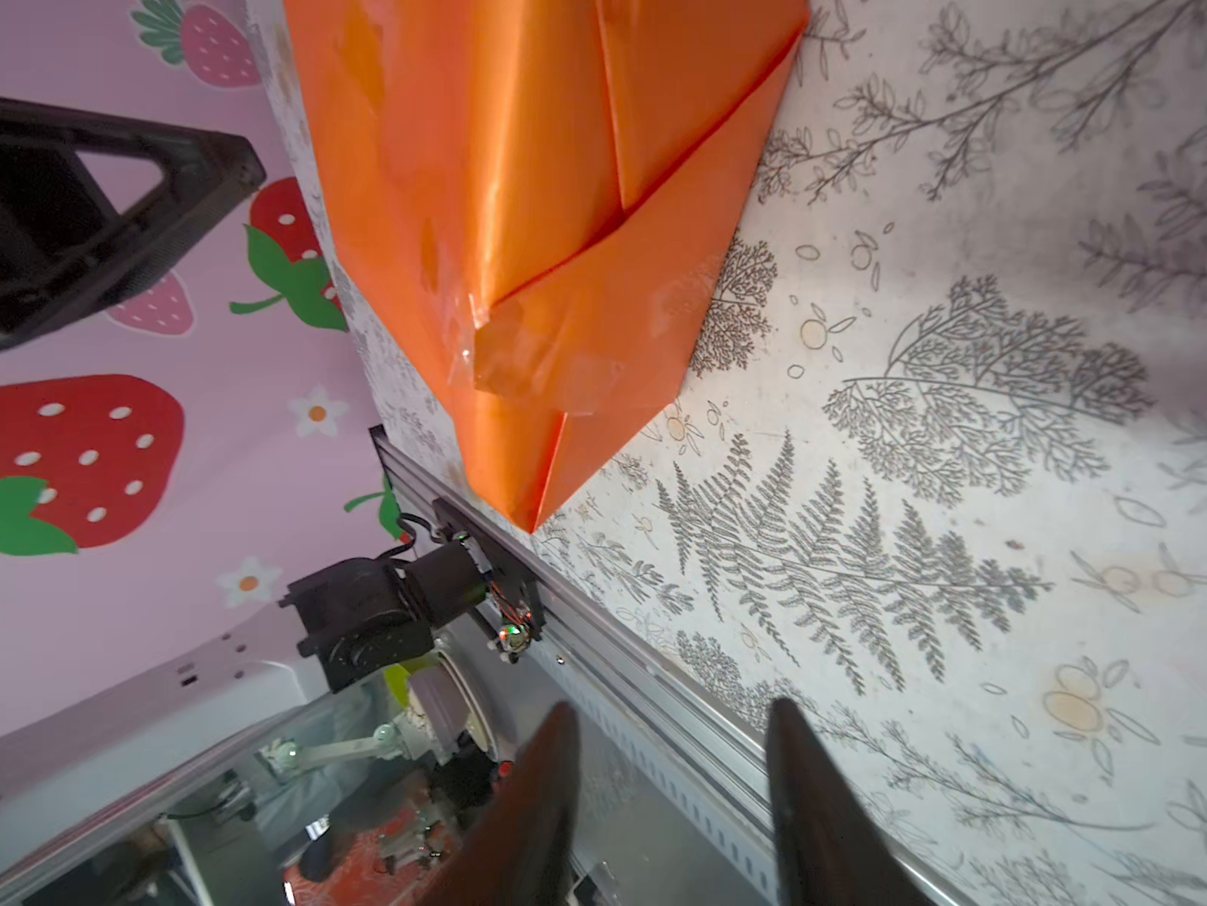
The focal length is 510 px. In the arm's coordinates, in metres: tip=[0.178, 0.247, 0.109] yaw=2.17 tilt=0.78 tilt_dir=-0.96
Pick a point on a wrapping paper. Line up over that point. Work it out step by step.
Wrapping paper: at (507, 158)
Going straight down, the gripper lands at: (903, 509)
Error right in the image ≈ -0.055 m
Error up in the image ≈ 0.090 m
Image right, in the arm's axes = (cos(yaw), sin(yaw)) = (cos(2.17), sin(2.17)) = (-0.564, 0.826)
Image up, in the arm's axes = (-sin(yaw), cos(yaw)) = (-0.826, -0.564)
Move = error right × image right + error up × image up = -0.055 × (-0.564, 0.826) + 0.090 × (-0.826, -0.564) = (-0.043, -0.096) m
Target = tip + move = (0.178, 0.247) + (-0.043, -0.096) = (0.135, 0.151) m
Distance to move = √((-0.043)² + (-0.096)²) = 0.105 m
Lined up before moving (within 0.02 m)? 0.105 ≥ 0.02, so no
